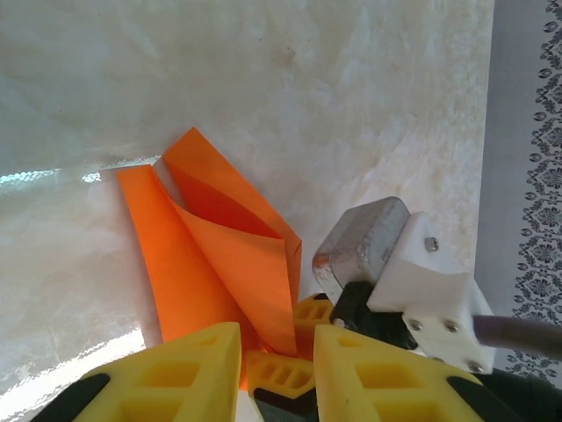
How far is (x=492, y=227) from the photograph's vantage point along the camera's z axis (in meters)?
0.58

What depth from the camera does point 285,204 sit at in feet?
0.69

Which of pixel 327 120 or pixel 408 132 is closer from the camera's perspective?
pixel 327 120

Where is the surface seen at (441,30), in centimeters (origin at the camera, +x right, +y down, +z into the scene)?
(16.1, -17.8, 33.2)

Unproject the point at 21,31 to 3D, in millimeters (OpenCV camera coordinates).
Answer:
(-83, -60, 112)

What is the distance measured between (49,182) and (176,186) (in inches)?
1.98

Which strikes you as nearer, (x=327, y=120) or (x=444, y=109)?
(x=327, y=120)

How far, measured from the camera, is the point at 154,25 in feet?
0.46

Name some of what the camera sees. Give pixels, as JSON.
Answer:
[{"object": "paper", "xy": [203, 265]}]

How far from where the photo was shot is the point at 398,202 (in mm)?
122

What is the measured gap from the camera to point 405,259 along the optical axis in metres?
0.11

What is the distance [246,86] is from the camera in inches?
6.99

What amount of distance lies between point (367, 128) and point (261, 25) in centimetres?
11.9

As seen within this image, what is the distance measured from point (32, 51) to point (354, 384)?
13.8cm

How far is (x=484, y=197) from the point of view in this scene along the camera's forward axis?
1.897ft

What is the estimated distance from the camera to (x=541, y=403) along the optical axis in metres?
0.11

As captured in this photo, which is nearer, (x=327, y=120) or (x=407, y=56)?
(x=327, y=120)

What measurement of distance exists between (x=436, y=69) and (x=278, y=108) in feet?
0.74
